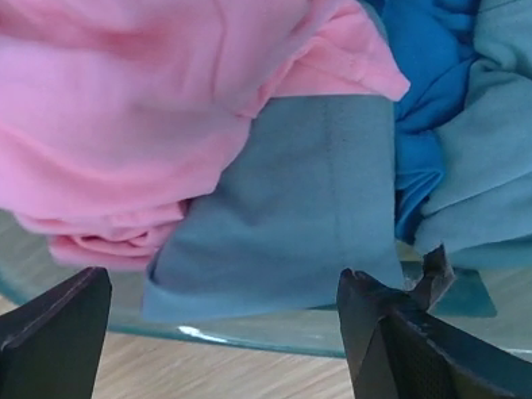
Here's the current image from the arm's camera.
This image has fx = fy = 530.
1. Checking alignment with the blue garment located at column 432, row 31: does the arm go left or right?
Right
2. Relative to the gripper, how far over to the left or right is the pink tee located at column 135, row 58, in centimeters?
3.2 cm to the left
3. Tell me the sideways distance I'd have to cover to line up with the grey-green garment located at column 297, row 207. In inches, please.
1.1 in to the right
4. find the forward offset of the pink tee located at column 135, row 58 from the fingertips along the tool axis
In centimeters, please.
8.3 cm
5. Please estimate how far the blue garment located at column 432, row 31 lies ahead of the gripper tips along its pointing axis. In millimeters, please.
95 mm
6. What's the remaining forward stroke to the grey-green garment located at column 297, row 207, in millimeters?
57 mm
